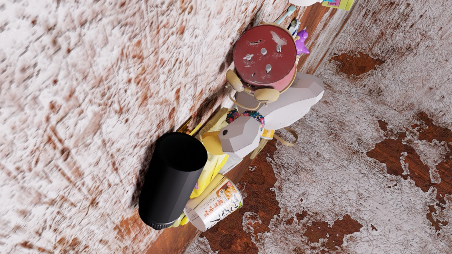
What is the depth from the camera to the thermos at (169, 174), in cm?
65.5
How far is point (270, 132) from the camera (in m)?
0.883
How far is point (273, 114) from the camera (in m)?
0.679
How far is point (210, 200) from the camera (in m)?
0.911
